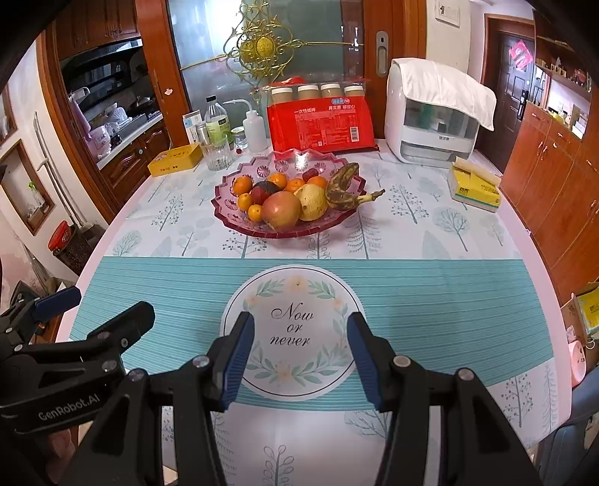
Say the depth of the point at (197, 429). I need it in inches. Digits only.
1.9

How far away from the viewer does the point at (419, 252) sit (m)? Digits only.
0.363

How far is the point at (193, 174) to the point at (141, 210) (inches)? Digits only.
7.4

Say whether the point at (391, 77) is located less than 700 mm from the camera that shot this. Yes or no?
yes

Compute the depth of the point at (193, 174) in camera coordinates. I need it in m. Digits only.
0.596

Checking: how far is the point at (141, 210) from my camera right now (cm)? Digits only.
51.6

